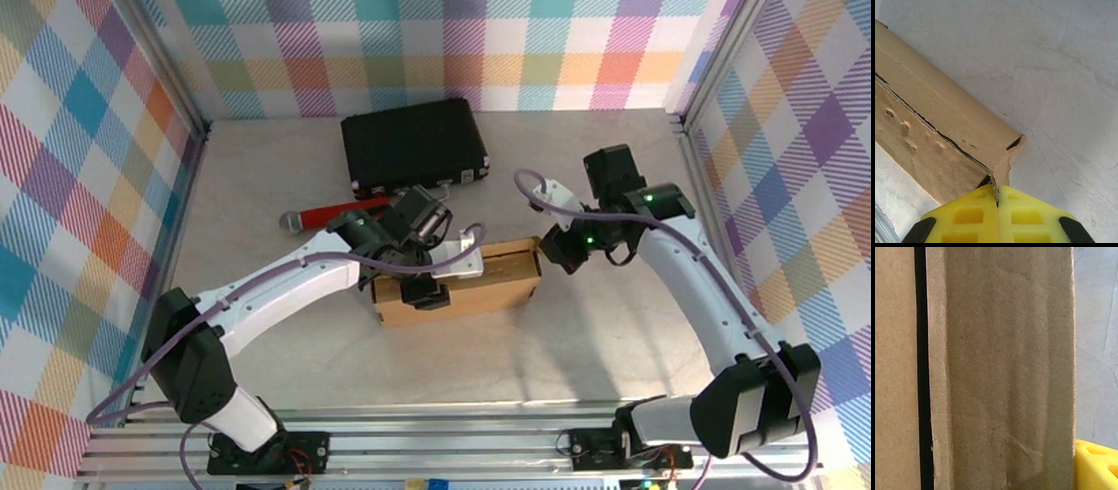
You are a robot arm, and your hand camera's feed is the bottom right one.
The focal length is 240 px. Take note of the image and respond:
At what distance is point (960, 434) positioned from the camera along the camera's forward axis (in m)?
0.07

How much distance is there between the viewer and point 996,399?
7.5cm

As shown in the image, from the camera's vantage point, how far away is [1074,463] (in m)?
0.08

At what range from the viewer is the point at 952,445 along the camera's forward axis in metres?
0.07

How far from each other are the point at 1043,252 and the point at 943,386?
2.04 inches

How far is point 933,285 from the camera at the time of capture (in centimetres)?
7.3

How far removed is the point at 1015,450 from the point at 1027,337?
0.04m

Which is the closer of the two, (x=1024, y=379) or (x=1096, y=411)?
(x=1024, y=379)

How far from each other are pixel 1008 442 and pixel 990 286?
0.161 ft

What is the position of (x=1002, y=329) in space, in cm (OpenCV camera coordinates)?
(0.2, -1.2, 7.3)

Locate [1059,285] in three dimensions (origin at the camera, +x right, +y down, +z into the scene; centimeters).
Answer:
(1.9, -2.5, 7.2)

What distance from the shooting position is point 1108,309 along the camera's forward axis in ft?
0.73

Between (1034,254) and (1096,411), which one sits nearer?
(1034,254)

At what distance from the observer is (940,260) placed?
0.07 m

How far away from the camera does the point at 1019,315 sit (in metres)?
0.07

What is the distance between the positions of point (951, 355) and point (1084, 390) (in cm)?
18.5

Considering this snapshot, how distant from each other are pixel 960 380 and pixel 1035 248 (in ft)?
0.15

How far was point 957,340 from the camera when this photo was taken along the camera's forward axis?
7.4 cm

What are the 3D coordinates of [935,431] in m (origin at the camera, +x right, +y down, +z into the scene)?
(-0.019, 0.020, 0.074)

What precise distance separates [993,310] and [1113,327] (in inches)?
7.35
